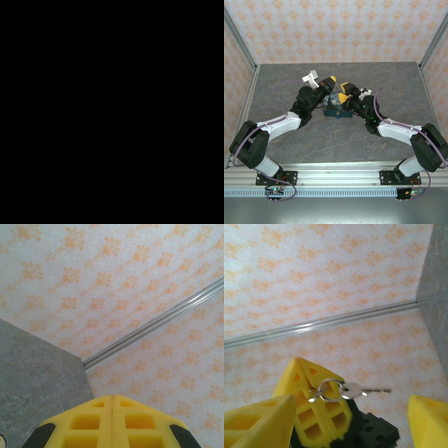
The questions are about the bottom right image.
### How far past the fingertips, in the pointing direction, is the key @ column 356, row 389?
0.038 meters more.

